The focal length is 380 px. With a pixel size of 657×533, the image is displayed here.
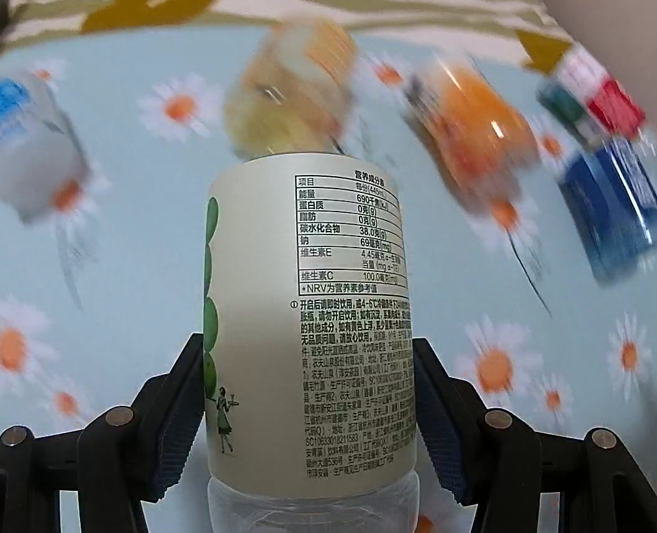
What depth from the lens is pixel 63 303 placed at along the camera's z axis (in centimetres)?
18.0

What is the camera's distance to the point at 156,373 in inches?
7.06

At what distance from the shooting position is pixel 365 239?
0.09 m

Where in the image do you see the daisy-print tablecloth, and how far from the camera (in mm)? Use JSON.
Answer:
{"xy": [4, 301], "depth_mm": 172}

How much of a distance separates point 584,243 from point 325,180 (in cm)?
24.9

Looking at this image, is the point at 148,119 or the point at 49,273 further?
the point at 148,119

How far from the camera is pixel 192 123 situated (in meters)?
0.23

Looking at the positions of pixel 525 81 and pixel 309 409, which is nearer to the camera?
pixel 309 409

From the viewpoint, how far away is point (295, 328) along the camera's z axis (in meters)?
0.08

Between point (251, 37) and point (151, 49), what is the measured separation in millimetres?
81

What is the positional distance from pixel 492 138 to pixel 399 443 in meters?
0.17

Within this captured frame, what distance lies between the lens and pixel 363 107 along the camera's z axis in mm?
249

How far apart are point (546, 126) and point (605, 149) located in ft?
0.27

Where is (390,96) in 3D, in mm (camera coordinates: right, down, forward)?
(46, -122, 256)

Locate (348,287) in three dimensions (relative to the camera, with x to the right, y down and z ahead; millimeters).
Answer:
(4, 5, 87)

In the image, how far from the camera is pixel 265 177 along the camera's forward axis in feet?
0.29

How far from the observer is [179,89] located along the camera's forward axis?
0.23 meters

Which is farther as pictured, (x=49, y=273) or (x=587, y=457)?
(x=49, y=273)

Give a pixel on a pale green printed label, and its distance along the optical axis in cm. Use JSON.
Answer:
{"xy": [311, 326], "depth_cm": 8.3}
